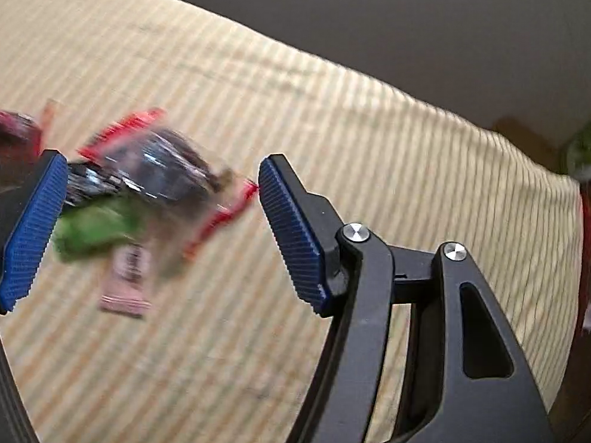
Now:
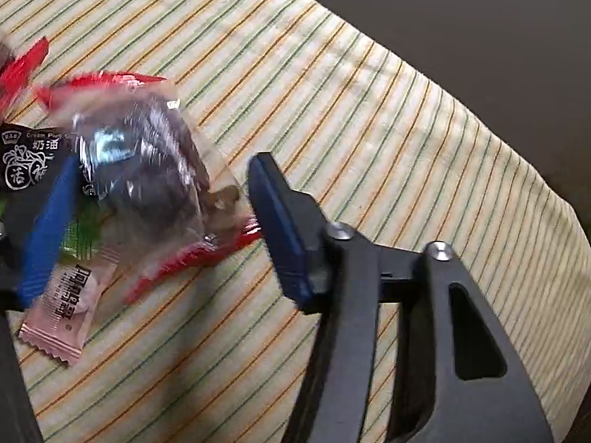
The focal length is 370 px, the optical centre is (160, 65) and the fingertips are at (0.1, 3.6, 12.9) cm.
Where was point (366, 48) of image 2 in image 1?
[294, 58]
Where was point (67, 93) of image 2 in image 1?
[102, 143]
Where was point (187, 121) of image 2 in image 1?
[181, 134]
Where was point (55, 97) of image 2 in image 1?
[94, 147]
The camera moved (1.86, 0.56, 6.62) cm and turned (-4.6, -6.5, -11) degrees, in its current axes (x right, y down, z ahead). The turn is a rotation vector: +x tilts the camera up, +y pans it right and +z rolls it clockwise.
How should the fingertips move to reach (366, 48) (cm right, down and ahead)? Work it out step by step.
In image 1: (294, 58)
Lens distortion: too large to triangulate
Estimated depth ≈ 16.5 cm
Right of the camera ≈ 10.4 cm
Down from the camera ≈ -0.9 cm
From the fingertips = (right, down, depth) − fingertips = (10.4, -0.9, 16.5) − (0.1, 3.6, 12.9) = (10.3, -4.5, 3.6) cm
Would closing now pinch that exact spot? no
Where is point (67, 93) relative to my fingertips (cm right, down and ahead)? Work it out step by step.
In image 1: (102, 143)
Lens distortion: small
Corrected for the turn = (102, 143) rotated by (4.6, 6.5, 11) degrees = (134, 104)
Parallax in x = 134 − 67 = 67 px
Pixels from centre = 134 − 160 = -26 px
Depth = (focal length × move right − pixels from centre × move ahead) / parallax = (370 × 1.86 − (-26) × 6.62) / 67 = (688.2 − (-172.12)) / 67 = 860.32 / 67 = 12.8 cm
Right of the camera = (x − centre x) × depth / focal length = (67 − 160) × 12.8 / 370 = -3.2 cm
Down from the camera = (y − centre y) × depth / focal length = (93 − 65) × 12.8 / 370 = 1.0 cm
From the fingertips = (right, down, depth) − fingertips = (-3.2, 1.0, 12.8) − (0.1, 3.6, 12.9) = (-3.3, -2.6, -0.1) cm
Would closing now pinch that exact spot? no
